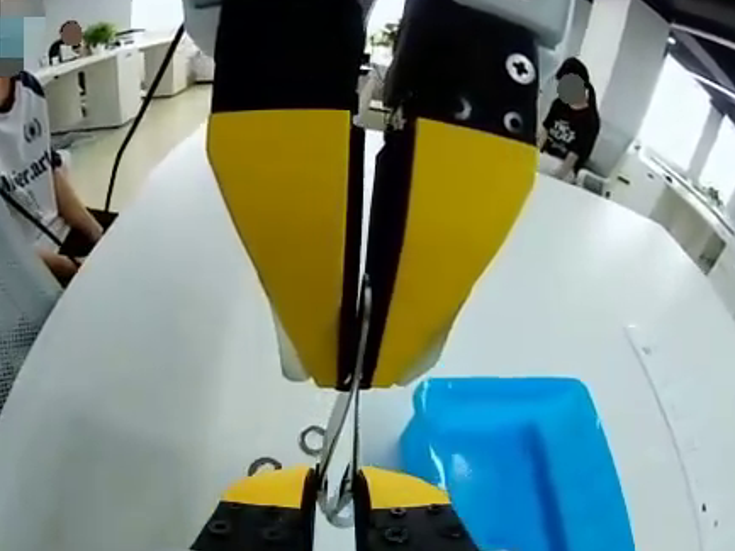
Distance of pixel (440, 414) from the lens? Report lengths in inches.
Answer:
It's about 7.4 inches away.
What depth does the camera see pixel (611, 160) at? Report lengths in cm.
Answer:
Pixel (611, 160) sits about 176.5 centimetres away.
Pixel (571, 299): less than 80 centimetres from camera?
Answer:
yes
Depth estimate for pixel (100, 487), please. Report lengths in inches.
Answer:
Somewhere near 5.1 inches.
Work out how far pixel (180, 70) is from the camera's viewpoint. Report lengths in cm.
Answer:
It's roughly 317.9 centimetres from the lens.
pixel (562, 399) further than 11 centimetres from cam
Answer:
yes
